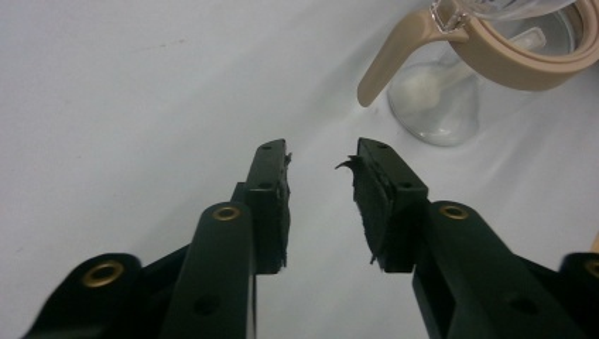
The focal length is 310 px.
Does point 167,245 or point 438,34 sit farther from the camera?
Answer: point 167,245
Point to a jar, then give the depth in m.
Answer: 454,106, 0.241 m
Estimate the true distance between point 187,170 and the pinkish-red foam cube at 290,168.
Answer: I can't answer that: there isn't a pinkish-red foam cube in the photo.
From the camera's point of view, is point 543,99 or point 562,64 farther away?
Answer: point 543,99
